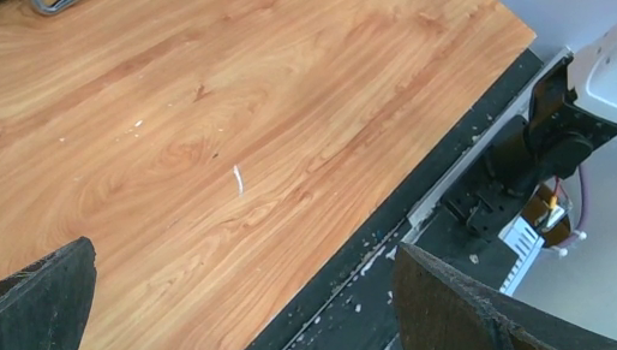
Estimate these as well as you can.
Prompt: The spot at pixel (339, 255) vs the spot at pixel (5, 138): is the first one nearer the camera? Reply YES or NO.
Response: NO

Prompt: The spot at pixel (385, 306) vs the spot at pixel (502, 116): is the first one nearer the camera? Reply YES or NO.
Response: YES

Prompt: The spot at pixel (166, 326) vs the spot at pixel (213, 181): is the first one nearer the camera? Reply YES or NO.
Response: YES

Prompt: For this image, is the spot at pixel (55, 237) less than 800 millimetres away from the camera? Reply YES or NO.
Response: YES

